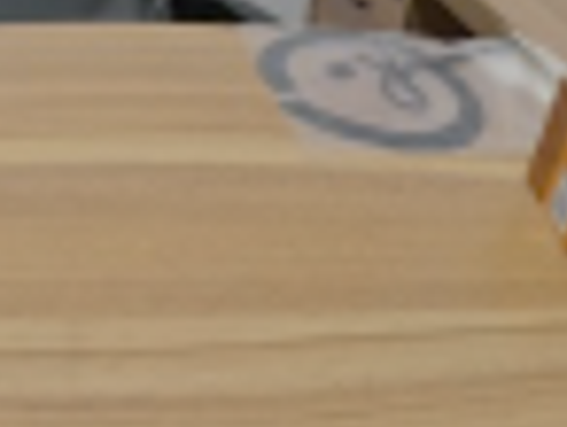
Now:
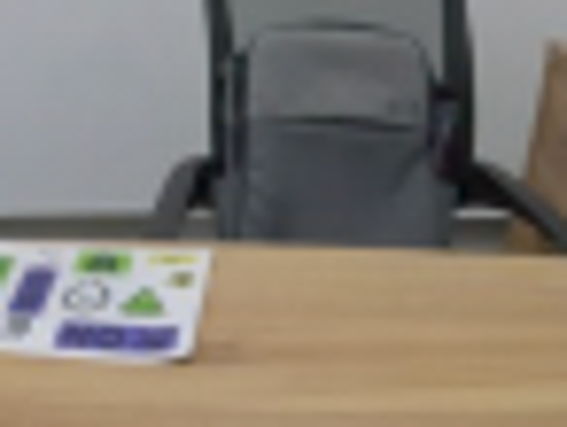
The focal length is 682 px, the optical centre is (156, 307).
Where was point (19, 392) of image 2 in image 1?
out of view
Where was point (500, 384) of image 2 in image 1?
[35, 136]
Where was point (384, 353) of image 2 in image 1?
out of view
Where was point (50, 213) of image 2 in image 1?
out of view
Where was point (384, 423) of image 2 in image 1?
out of view
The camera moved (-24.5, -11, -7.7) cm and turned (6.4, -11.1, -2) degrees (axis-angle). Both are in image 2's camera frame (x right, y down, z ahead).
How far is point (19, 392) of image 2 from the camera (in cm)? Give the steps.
Match in image 1: out of view, so can't triangulate
Depth by eye ~ 47.6 cm
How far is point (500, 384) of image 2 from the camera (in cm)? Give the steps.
Match in image 1: (35, 136)
Lens distortion: too large to triangulate
Depth by eye ~ 45.2 cm
